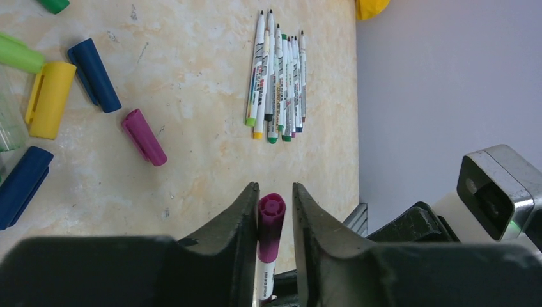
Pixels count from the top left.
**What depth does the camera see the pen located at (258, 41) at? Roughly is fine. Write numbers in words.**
thirty-one centimetres

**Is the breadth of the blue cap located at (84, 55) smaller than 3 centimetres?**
yes

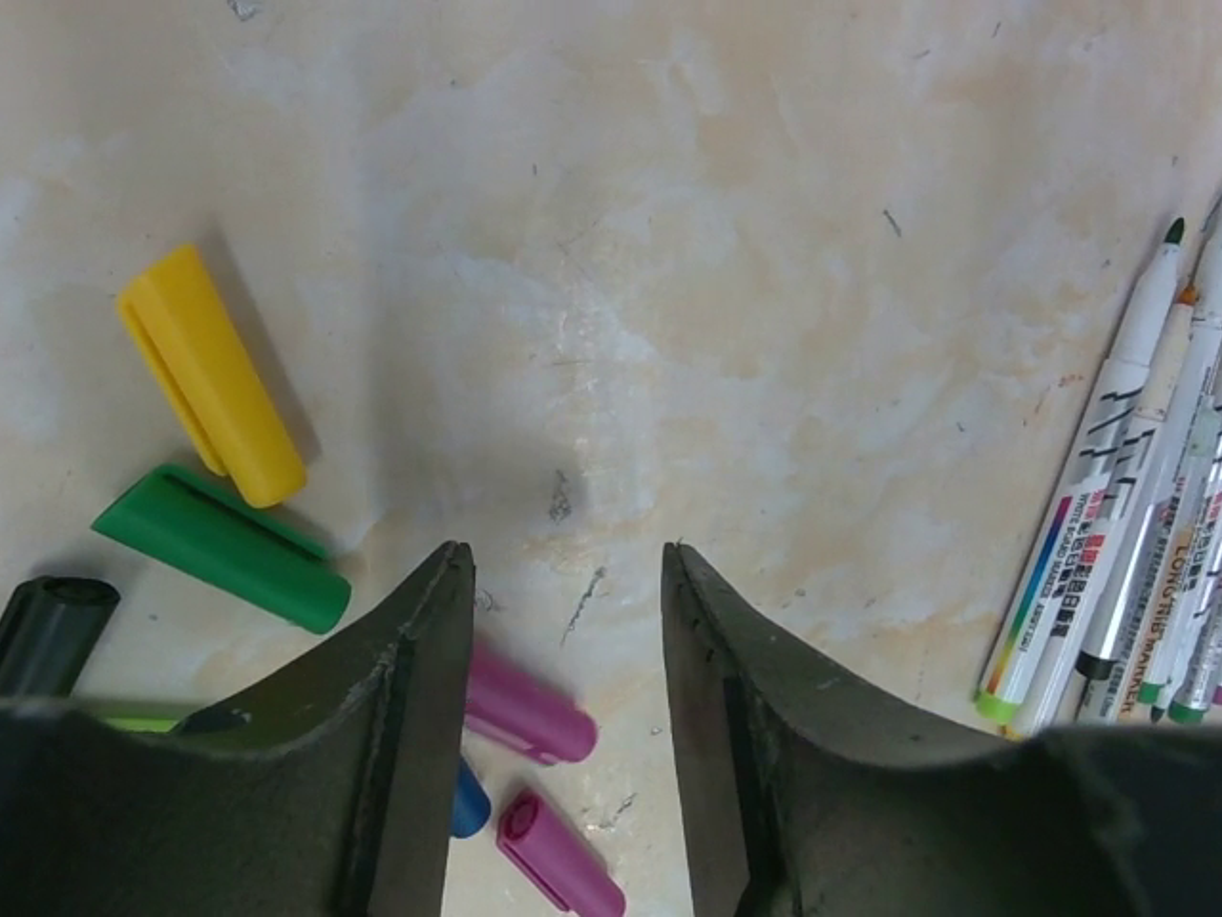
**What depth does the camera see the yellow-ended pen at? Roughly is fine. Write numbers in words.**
twelve centimetres

